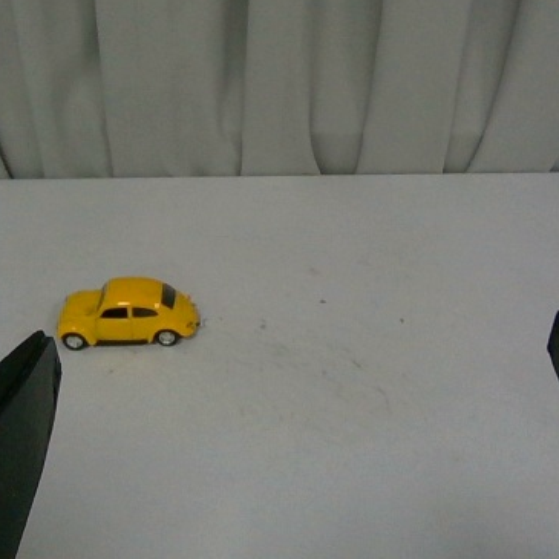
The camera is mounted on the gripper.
### Tell me the sideways offset of the toy at <134, 310> relative to the end effector.
A: right: 0.076 metres B: left: 0.076 metres
B

### What is the depth gap between the gripper fingertips and the toy at <134, 310>, along the approach direction only?
A: 0.363 metres B: 0.510 metres C: 0.258 metres
C

